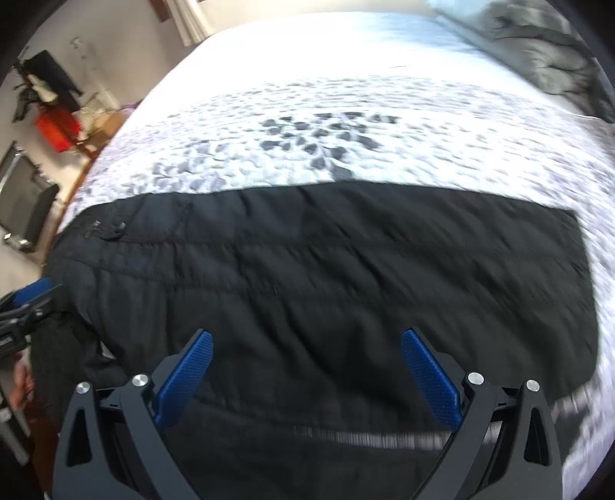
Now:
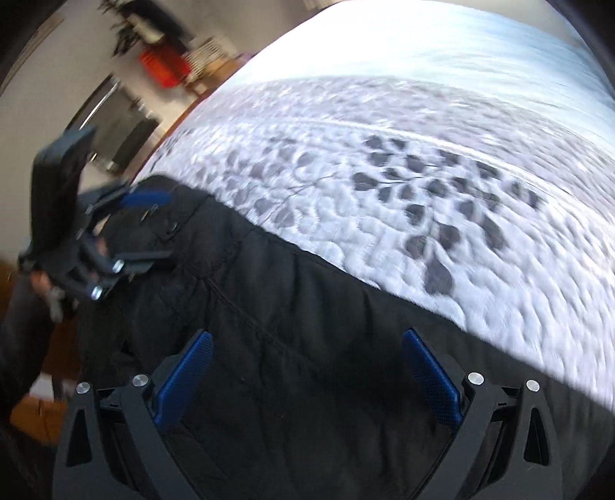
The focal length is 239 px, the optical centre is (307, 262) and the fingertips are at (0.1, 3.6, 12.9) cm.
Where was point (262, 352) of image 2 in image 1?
[237, 257]
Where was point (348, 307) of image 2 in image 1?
[288, 199]
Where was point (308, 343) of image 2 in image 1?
[272, 229]
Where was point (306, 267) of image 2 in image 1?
[249, 192]
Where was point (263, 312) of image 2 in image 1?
[227, 231]
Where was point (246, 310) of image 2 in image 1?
[212, 235]
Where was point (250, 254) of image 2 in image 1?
[202, 205]
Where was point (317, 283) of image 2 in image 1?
[260, 197]
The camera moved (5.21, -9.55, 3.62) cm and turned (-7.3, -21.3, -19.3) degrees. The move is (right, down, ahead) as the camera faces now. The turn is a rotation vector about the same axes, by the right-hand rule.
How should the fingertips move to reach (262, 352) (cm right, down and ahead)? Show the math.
Match in image 1: (237, 257)
Lens distortion: small
With the camera's turn undone = (237, 257) rotated by (7.3, 21.3, 19.3) degrees = (337, 219)
Disparity in y = 219 - 352 = -133 px
Pixels from centre = 219 - 262 = -43 px
Depth = (focal length × move down - pixels from centre × move ahead) / disparity = (239 × (-9.55) - (-43) × 3.62) / (-133) = (-2282.45 - (-155.66)) / (-133) = -2126.79 / (-133) = 16.0 cm
Right of the camera ≈ -3.2 cm
Down from the camera ≈ 6.4 cm
Offset = (right, down, depth) - fingertips = (-3.2, 6.4, 16.0) - (0.1, 3.6, 12.9) = (-3.3, 2.8, 3.1) cm
Between the fingers? no
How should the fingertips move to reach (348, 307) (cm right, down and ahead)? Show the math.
Match in image 1: (288, 199)
Lens distortion: small
With the camera's turn undone = (288, 199) rotated by (7.3, 21.3, 19.3) degrees = (409, 173)
Disparity in y = 173 - 307 = -134 px
Pixels from centre = 173 - 262 = -89 px
Depth = (focal length × move down - pixels from centre × move ahead) / disparity = (239 × (-9.55) - (-89) × 3.62) / (-134) = (-2282.45 - (-322.18)) / (-134) = -1960.27 / (-134) = 14.6 cm
Right of the camera = (x - centre x) × depth / focal length = (348 - 307) × 14.6 / 239 = 2.5 cm
Down from the camera = (y - centre y) × depth / focal length = (307 - 262) × 14.6 / 239 = 2.7 cm
Offset = (right, down, depth) - fingertips = (2.5, 2.7, 14.6) - (0.1, 3.6, 12.9) = (2.4, -0.9, 1.7) cm
Between the fingers? no
